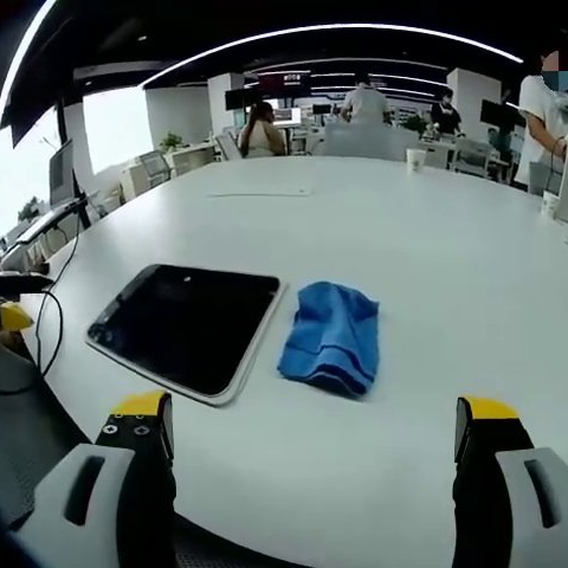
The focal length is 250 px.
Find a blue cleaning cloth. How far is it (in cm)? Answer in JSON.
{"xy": [330, 336], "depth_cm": 19.4}
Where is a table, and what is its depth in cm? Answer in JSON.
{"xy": [441, 262], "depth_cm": 30.4}
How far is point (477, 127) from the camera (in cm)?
262.7
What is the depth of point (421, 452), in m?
0.129
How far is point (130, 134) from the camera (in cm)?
283.3
